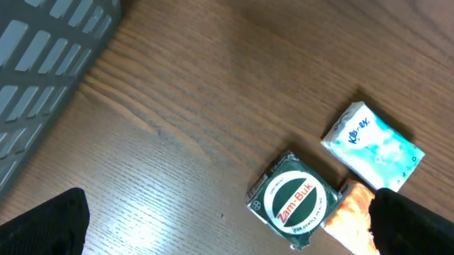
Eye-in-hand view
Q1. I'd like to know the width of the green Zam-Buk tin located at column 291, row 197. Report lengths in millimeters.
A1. Best guess: 67 millimeters.

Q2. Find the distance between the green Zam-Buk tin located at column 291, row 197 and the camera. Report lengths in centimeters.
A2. 26.1 centimeters, roughly.

